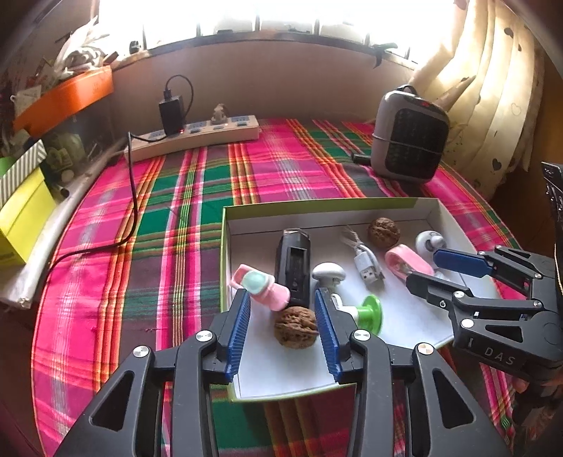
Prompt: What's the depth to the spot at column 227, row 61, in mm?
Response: around 357 mm

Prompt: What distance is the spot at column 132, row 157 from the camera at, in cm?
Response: around 30.3 cm

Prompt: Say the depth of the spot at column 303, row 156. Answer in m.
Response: around 0.317 m

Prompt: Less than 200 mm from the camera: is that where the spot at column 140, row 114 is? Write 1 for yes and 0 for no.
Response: 0

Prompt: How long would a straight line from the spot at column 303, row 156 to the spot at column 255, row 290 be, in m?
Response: around 0.249 m

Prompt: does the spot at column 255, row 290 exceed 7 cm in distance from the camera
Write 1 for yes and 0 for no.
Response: 1

